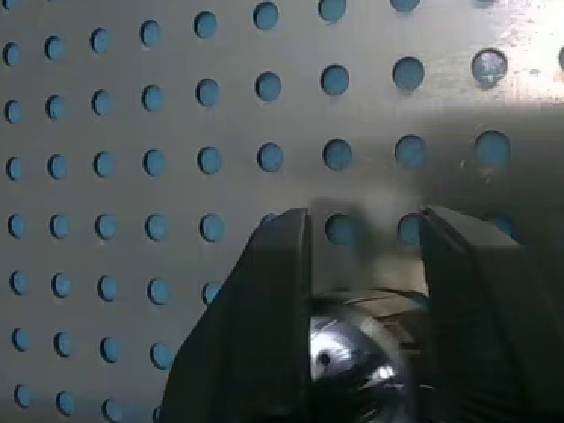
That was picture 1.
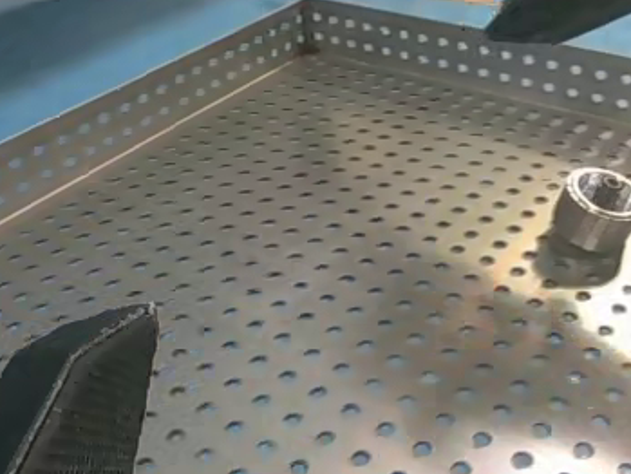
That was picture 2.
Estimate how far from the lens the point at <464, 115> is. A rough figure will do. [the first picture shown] 5 inches
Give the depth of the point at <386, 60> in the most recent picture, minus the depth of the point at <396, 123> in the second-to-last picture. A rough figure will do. 13 inches
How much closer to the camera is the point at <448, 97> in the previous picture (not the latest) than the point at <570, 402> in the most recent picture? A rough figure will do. 5 inches
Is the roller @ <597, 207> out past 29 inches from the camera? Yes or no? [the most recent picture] no
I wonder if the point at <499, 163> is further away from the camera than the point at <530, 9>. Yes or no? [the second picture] yes
